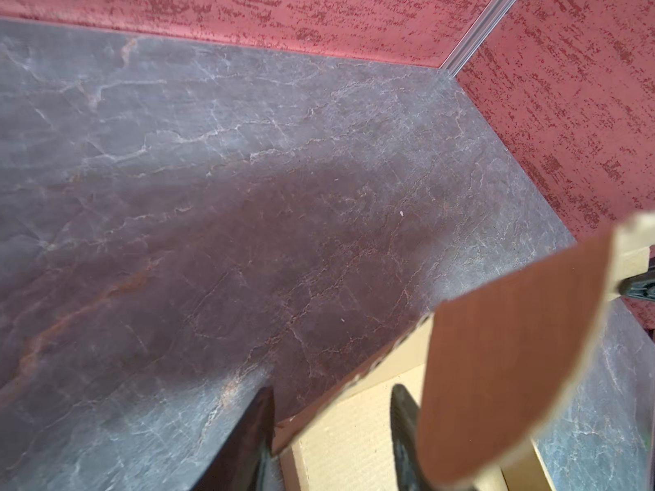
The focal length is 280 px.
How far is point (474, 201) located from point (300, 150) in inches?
12.31

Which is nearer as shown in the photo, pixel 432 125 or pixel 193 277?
pixel 193 277

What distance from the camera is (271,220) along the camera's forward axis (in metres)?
0.27

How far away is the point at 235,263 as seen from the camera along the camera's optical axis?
238mm

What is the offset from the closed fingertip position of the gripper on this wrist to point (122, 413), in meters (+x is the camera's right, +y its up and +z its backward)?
(-0.124, -0.044, -0.074)

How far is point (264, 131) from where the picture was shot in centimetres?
32.0

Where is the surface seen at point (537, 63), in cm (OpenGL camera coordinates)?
(46.7, 37.9, -60.2)

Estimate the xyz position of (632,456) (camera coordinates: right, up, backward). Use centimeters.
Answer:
(40.4, -26.0, -36.0)

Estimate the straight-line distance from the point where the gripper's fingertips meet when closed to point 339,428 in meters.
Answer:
0.15

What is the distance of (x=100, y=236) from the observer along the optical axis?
0.669 ft

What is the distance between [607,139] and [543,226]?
0.22 meters

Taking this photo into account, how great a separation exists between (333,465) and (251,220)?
0.648 ft

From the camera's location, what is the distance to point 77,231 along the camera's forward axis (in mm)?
199

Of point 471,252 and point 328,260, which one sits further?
point 471,252

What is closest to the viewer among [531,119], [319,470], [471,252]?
[319,470]

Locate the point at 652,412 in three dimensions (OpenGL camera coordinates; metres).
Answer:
(0.511, -0.245, -0.426)

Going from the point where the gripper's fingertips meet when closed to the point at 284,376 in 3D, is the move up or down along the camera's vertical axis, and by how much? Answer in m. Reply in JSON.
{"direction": "down", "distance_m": 0.045}

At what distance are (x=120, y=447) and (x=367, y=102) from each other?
1.547 feet

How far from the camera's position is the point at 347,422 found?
0.717 ft

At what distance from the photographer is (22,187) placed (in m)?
0.20

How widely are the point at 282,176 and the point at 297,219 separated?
51 millimetres

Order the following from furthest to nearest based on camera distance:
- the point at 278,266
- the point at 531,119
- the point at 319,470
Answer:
the point at 531,119 → the point at 278,266 → the point at 319,470

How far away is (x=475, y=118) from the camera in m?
0.63

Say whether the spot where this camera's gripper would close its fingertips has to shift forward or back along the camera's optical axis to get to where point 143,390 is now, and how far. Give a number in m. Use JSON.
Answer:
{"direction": "forward", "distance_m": 0.083}

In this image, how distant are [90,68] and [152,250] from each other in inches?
7.19

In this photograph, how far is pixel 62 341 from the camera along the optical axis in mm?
171
